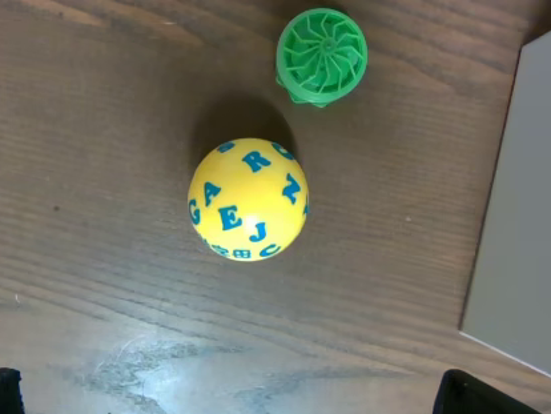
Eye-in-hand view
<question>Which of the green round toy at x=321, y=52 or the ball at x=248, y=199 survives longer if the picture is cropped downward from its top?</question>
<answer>the ball</answer>
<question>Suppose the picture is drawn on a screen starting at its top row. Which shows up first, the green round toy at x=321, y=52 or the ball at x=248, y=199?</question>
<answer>the green round toy</answer>
